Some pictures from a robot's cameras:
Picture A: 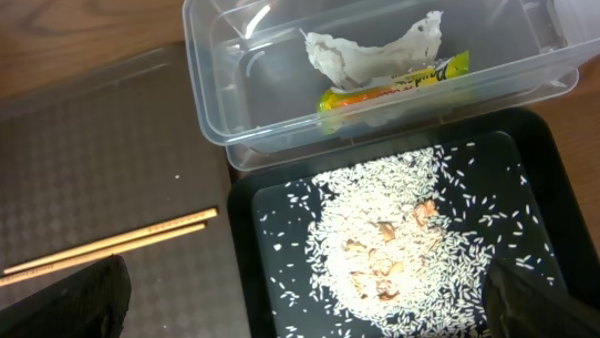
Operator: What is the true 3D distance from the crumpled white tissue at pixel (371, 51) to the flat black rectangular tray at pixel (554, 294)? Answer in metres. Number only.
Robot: 0.289
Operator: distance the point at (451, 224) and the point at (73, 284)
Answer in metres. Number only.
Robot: 0.304
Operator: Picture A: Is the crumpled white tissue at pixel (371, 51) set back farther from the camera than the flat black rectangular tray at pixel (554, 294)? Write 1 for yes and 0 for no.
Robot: 1
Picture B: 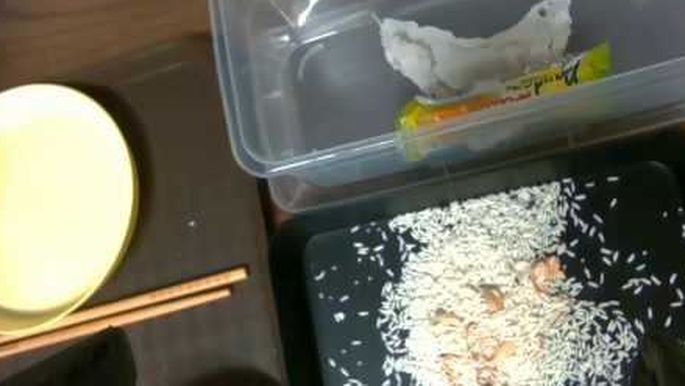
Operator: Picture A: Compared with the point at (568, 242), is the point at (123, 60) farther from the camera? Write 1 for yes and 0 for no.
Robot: 1
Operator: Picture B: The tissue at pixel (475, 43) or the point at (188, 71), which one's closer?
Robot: tissue at pixel (475, 43)
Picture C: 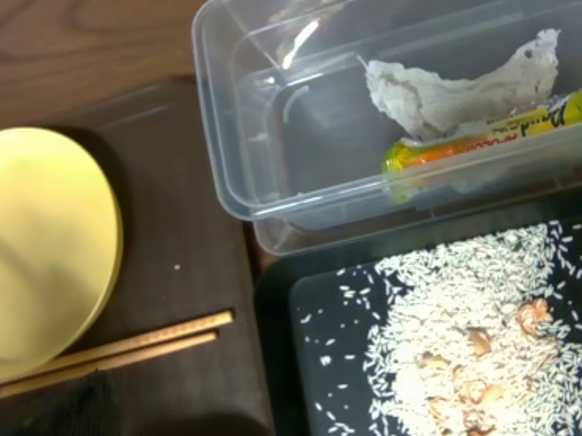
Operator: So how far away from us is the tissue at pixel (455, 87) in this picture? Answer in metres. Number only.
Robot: 0.325
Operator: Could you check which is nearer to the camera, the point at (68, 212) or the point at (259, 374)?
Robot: point at (259, 374)
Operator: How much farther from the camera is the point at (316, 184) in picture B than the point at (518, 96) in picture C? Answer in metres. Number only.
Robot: 0.049
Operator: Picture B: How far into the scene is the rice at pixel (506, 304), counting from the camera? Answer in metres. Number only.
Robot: 0.314
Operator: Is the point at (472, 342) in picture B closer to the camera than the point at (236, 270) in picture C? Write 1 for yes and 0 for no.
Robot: 1
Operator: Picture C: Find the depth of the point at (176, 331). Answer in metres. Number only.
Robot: 0.369
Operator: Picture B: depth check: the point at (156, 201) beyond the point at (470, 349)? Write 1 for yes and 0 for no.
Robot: 1
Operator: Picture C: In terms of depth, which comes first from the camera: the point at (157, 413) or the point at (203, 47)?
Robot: point at (203, 47)
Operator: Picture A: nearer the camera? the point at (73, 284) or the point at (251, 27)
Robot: point at (73, 284)
